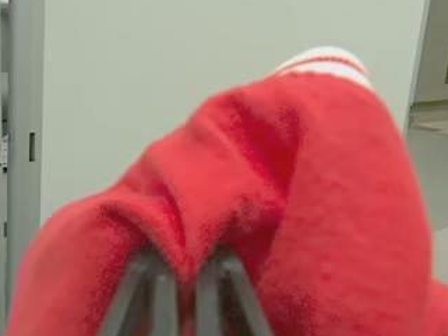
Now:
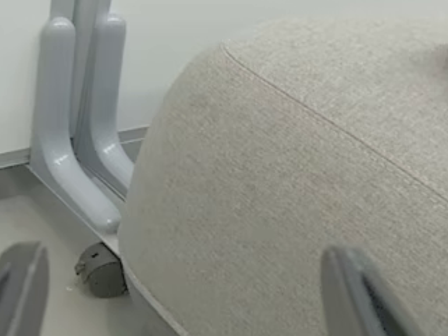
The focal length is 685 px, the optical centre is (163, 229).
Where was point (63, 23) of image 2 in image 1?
out of view
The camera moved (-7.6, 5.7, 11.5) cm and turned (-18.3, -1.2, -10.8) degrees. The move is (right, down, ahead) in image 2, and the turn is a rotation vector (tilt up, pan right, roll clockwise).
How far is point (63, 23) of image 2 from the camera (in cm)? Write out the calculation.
Same point in image 1: out of view, so can't triangulate
Depth by eye: about 69.2 cm
